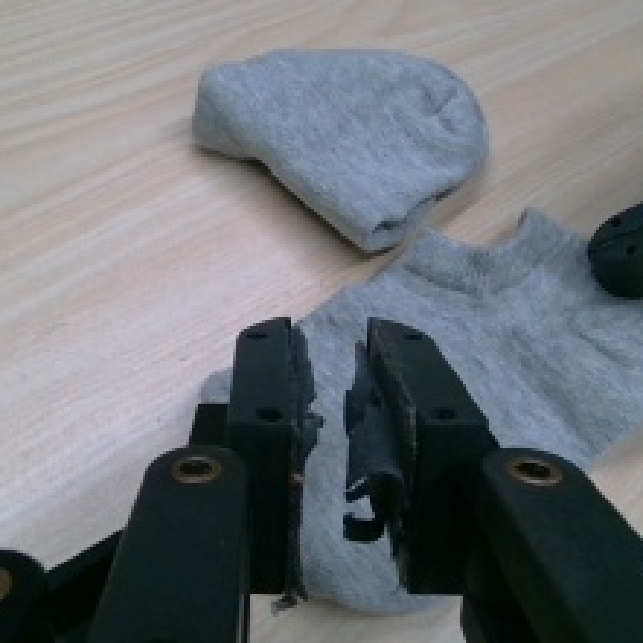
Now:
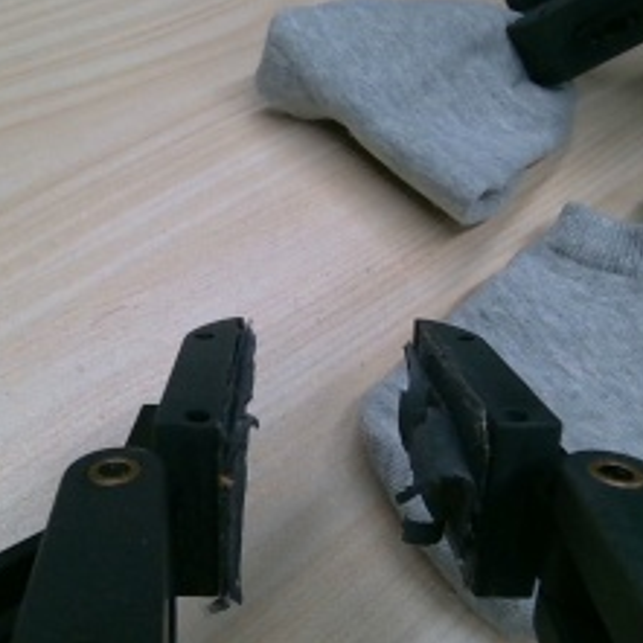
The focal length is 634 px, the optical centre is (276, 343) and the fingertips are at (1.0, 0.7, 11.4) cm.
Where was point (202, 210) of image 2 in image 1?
[141, 238]
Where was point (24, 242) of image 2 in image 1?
out of view
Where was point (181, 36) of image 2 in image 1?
[131, 81]
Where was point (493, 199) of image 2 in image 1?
[399, 228]
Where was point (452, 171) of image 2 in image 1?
[353, 205]
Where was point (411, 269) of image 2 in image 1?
[327, 291]
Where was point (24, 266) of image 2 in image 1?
out of view
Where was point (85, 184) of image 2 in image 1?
[37, 214]
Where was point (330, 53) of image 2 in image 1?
[252, 103]
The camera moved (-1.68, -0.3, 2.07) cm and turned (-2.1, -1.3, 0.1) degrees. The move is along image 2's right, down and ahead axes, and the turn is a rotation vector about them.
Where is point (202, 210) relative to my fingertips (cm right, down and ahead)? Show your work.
In image 1: (141, 238)
Lens distortion: small
Without the rotation = (141, 238) rotated by (2.1, 1.3, -0.1) degrees = (155, 215)
Disparity in x = 155 - 202 = -47 px
Pixels from centre = 155 - 276 = -121 px
Depth = (focal length · move right - pixels from centre · move ahead) / disparity = (634 · (-1.68) - (-121) · 2.07) / (-47) = (-1065.12 - (-250.47)) / (-47) = -814.65 / (-47) = 17.3 cm
Right of the camera = (x - centre x) · depth / focal length = (202 - 276) · 17.3 / 634 = -2.0 cm
Down from the camera = (y - centre y) · depth / focal length = (210 - 343) · 17.3 / 634 = -3.6 cm
From the fingertips = (right, down, depth) - fingertips = (-2.0, -3.6, 17.3) - (1.0, 0.7, 11.4) = (-3.0, -4.3, 5.9) cm
Would closing now pinch that exact spot? no
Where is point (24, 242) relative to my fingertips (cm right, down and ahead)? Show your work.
In image 1: out of view, so can't triangulate
Estimated depth ≈ 15.9 cm
Right of the camera = (x - centre x) · depth / focal length = (24 - 276) · 15.9 / 634 = -6.3 cm
Down from the camera = (y - centre y) · depth / focal length = (242 - 343) · 15.9 / 634 = -2.5 cm
From the fingertips = (right, down, depth) - fingertips = (-6.3, -2.5, 15.9) - (1.0, 0.7, 11.4) = (-7.3, -3.2, 4.5) cm
Would closing now pinch that exact spot? no
